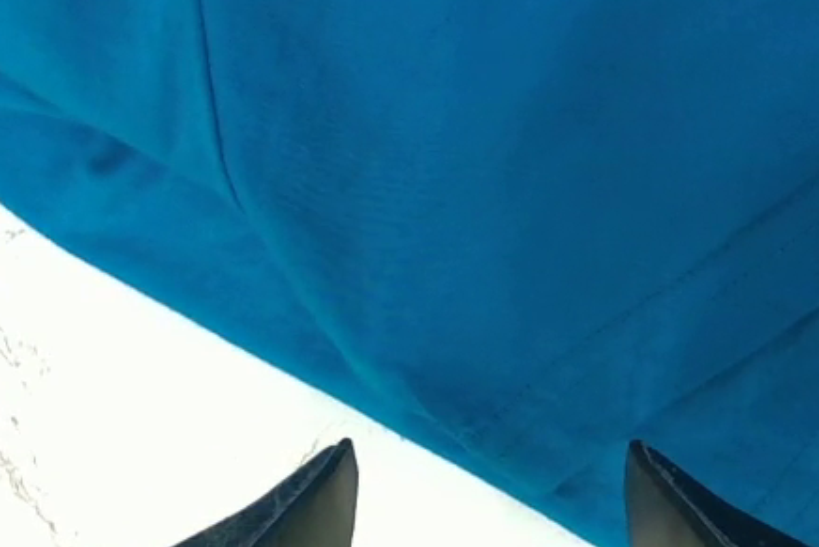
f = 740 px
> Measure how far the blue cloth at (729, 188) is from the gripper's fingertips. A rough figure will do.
approx. 7 cm
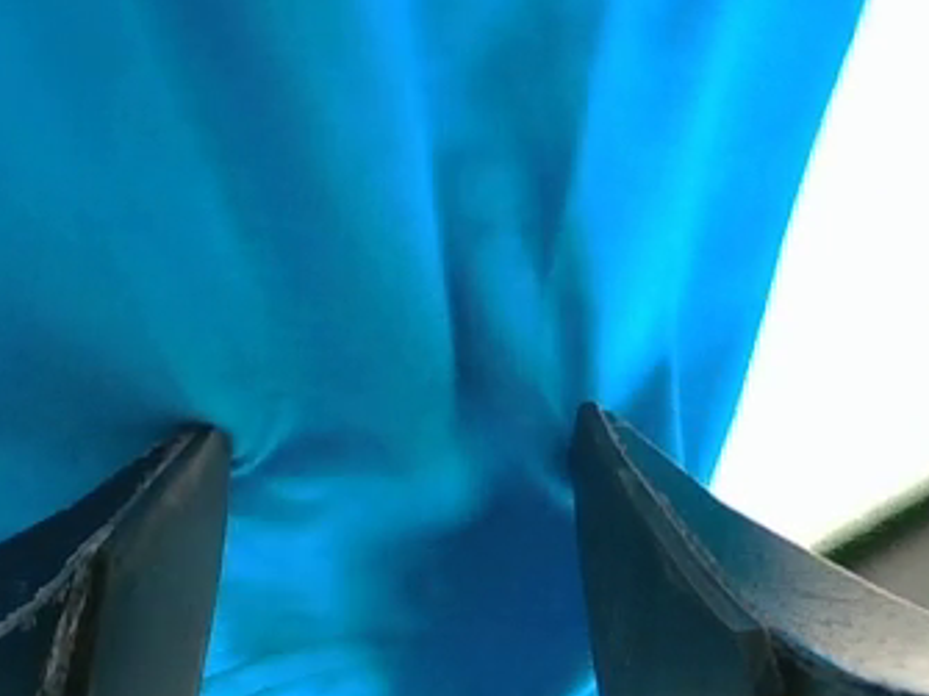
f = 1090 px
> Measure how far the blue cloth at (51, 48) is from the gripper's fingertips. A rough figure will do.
approx. 7 cm
